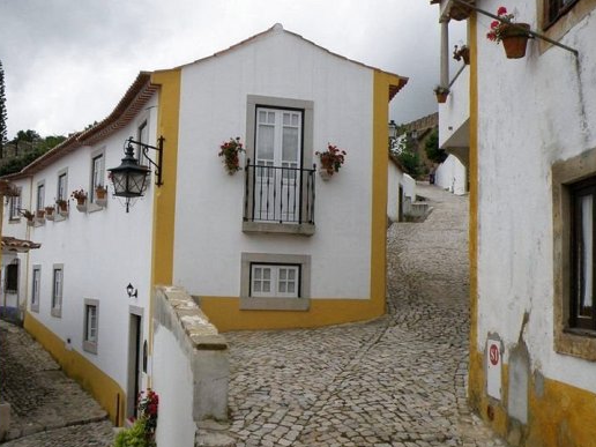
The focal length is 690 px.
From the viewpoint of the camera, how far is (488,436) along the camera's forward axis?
21.1ft

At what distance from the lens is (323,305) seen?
11673 mm

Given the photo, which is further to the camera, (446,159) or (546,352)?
(446,159)

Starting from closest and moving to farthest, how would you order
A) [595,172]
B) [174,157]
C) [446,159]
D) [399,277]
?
[595,172] → [174,157] → [399,277] → [446,159]

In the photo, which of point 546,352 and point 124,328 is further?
point 124,328

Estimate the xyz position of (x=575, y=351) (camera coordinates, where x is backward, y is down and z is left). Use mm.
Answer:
(-5040, 928, -2008)

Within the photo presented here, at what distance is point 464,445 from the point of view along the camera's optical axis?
245 inches

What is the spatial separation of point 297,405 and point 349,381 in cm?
104

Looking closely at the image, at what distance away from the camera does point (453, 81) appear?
9.05 meters

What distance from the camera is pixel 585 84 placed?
507cm

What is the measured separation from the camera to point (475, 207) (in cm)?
718

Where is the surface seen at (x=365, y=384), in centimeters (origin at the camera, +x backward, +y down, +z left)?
(-775, 180, -76)

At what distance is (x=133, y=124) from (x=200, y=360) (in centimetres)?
743

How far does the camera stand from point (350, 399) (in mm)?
7211

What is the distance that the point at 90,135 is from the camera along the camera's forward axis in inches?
560

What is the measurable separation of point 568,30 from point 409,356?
4.96 m

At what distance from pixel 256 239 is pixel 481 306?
16.7 ft

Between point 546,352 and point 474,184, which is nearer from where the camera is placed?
point 546,352

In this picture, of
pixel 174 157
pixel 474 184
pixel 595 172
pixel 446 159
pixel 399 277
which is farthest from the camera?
pixel 446 159

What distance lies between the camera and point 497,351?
6488 millimetres

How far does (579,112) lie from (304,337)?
245 inches

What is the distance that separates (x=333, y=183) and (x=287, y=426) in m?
6.01

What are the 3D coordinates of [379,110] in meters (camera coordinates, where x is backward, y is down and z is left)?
(-12.21, -1.99, -1.43)
